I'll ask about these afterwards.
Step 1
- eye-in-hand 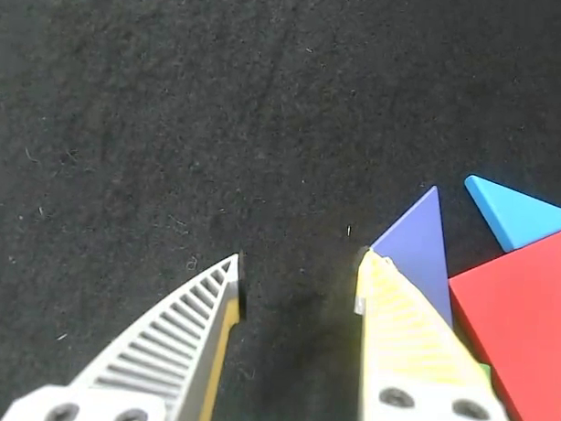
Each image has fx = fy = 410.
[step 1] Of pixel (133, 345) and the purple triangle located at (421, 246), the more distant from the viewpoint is the purple triangle located at (421, 246).
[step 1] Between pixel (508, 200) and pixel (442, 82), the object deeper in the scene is pixel (442, 82).
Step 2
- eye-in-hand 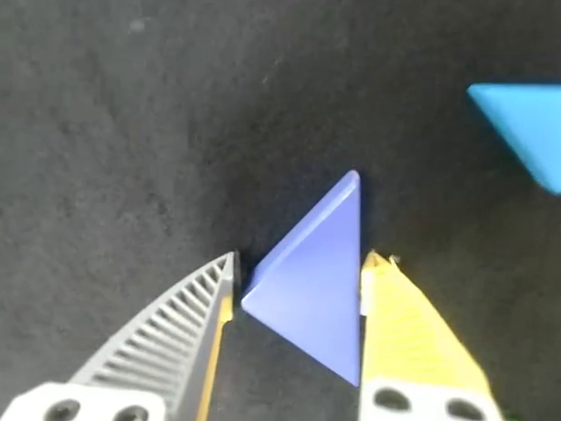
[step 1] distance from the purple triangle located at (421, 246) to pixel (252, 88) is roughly 10.2cm
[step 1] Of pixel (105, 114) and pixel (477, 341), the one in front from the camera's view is pixel (477, 341).
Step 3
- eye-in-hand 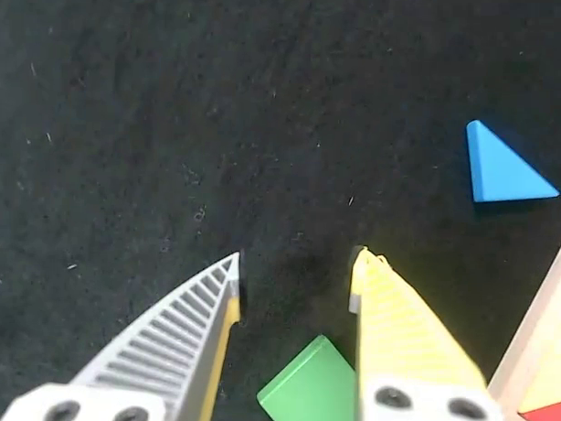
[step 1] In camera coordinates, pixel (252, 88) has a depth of 19.5cm.
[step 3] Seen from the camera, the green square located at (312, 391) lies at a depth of 16.3cm.
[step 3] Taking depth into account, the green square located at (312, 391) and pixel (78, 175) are 12.6cm apart.
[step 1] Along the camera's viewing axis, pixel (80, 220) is 17.1cm out.
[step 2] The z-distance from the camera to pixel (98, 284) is 11.3cm.
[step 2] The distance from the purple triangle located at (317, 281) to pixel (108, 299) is 5.9cm.
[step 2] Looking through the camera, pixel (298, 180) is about 10.0cm away.
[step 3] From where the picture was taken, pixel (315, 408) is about 16.2cm away.
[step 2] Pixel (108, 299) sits 11.5cm from the camera.
